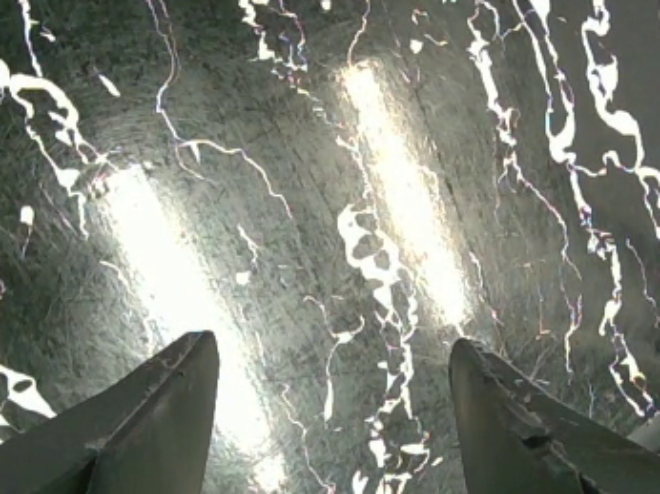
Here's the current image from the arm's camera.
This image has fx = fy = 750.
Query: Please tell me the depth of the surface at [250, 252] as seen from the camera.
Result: 32.3 centimetres
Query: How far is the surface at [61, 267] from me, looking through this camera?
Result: 29.0 centimetres
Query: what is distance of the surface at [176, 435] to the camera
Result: 11.4 centimetres
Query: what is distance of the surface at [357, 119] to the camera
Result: 34.1 centimetres
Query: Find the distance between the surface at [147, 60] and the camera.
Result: 29.9 centimetres
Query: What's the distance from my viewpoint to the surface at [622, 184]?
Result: 41.6 centimetres
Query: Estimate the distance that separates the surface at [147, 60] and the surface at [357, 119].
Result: 9.7 centimetres
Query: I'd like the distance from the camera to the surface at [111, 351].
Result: 30.1 centimetres
